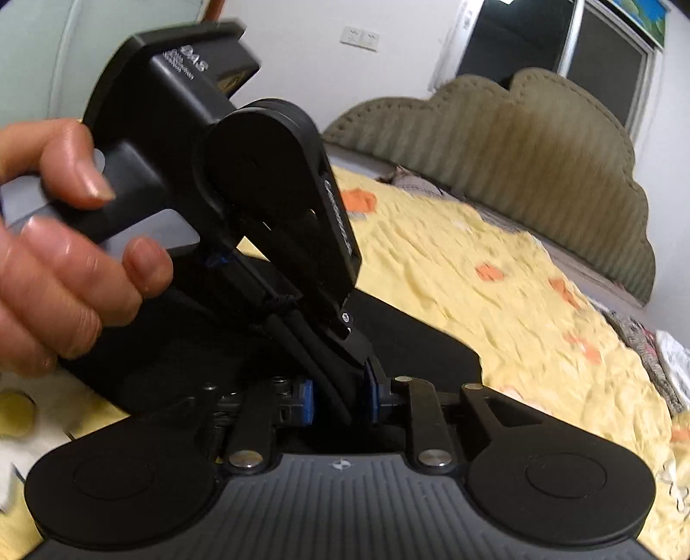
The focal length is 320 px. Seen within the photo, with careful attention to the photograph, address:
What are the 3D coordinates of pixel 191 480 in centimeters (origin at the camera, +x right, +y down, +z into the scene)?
(-2.7, 3.5, 4.7)

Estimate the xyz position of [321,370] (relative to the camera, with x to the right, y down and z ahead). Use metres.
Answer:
(-0.009, 0.036, 0.138)

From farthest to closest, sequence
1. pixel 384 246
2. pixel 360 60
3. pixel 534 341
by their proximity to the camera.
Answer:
pixel 360 60
pixel 384 246
pixel 534 341

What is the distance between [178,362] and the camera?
14.4 centimetres

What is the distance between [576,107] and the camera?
1.010 m

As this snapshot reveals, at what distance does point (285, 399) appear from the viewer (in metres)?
0.091

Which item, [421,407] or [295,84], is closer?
[421,407]

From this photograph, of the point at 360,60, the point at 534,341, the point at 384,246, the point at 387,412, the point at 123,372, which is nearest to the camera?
the point at 387,412

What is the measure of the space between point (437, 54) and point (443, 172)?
555 millimetres

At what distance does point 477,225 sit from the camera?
0.701m

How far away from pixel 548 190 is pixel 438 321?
1.365 metres

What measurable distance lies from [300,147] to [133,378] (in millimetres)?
134

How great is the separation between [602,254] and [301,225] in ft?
6.035

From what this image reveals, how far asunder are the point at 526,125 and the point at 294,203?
1472 millimetres

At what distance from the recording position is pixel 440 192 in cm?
111.1

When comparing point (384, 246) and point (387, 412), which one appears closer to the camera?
point (387, 412)

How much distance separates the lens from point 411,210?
24.38 inches

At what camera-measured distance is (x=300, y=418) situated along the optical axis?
0.090m

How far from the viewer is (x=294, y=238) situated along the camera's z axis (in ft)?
0.367

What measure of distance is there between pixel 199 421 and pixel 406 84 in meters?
1.473

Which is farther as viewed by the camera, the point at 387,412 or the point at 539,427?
the point at 387,412

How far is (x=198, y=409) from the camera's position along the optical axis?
7.3cm

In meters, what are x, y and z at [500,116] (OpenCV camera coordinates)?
(0.679, -0.740, 1.121)
